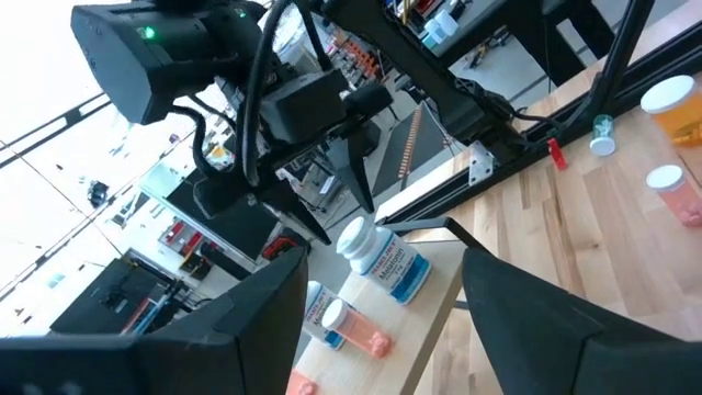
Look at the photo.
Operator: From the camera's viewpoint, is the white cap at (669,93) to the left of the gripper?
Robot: Nope
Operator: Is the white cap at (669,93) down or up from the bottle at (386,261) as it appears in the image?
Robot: up
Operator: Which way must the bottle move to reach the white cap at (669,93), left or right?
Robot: right
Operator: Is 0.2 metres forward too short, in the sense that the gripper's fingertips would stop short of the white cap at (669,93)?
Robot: Yep
